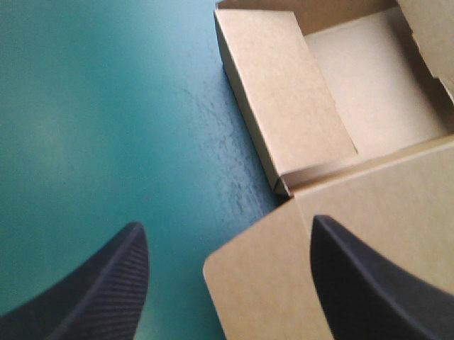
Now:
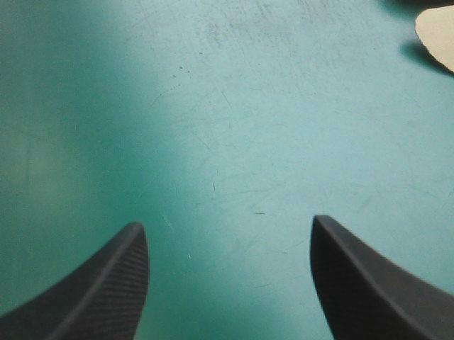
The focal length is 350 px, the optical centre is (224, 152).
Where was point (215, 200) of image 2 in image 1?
out of view
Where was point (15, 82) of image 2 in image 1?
[33, 245]
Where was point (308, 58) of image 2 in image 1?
hidden
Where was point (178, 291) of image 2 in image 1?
out of view
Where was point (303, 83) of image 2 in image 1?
hidden
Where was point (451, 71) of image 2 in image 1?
out of view
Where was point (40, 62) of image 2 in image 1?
[57, 222]
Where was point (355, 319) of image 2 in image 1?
on the gripper
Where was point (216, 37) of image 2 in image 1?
[237, 201]
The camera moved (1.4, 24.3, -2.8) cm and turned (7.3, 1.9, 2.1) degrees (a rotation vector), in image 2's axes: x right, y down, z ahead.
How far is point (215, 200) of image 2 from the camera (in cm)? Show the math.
In image 1: out of view, so can't triangulate
Estimated depth ~ 34.0 cm
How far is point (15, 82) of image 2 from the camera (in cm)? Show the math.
In image 1: (33, 245)
Lens distortion: small
With the camera's turn undone = (33, 245) rotated by (-7.3, -1.9, -2.1) degrees = (13, 305)
Shift in y = 305 - 82 = 223 px
Pixels from centre = 305 - 152 = 153 px
Depth = (focal length * move down - pixels from centre * move ahead) / shift = (350 * 24.3 - 153 * (-2.8)) / 223 = (8505 - (-428.4)) / 223 = 8933.4 / 223 = 40.1 cm
